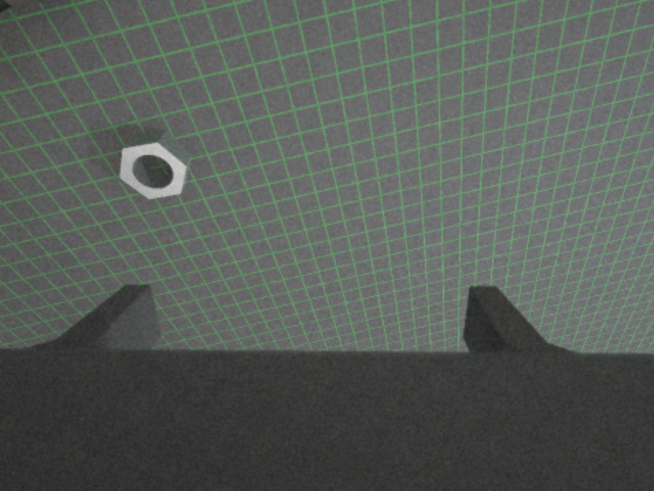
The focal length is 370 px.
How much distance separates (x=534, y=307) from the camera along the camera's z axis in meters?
0.282

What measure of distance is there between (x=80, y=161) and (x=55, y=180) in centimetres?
1.7

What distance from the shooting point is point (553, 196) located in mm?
216

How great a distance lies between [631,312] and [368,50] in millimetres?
306

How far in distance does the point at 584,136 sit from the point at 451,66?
90 millimetres

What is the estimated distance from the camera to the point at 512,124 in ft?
0.602

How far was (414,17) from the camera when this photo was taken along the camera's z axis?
14.9cm

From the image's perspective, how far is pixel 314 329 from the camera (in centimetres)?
26.9

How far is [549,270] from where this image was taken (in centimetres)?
25.7

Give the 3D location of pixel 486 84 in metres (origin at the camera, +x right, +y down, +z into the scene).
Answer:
(0.075, -0.076, 0.169)

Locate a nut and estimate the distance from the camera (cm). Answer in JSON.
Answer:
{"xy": [148, 177], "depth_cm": 17.6}

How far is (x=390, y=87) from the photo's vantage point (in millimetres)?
166

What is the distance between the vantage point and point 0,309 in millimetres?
226

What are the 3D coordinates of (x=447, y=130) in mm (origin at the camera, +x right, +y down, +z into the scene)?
(61, -58, 182)
